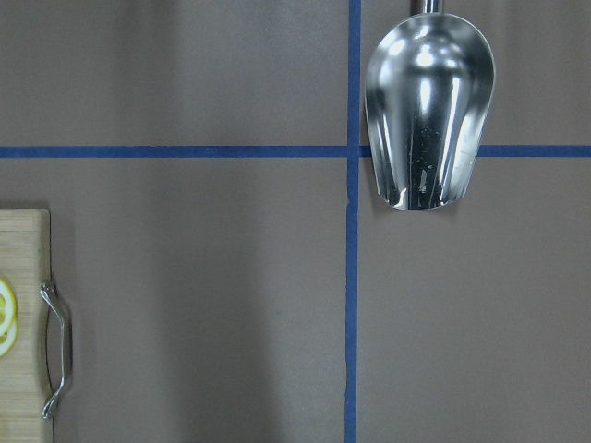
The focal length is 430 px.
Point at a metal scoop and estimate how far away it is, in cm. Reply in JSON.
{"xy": [427, 105], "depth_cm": 33.1}
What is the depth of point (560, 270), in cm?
36.2
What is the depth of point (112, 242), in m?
0.370
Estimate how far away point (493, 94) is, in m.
0.358
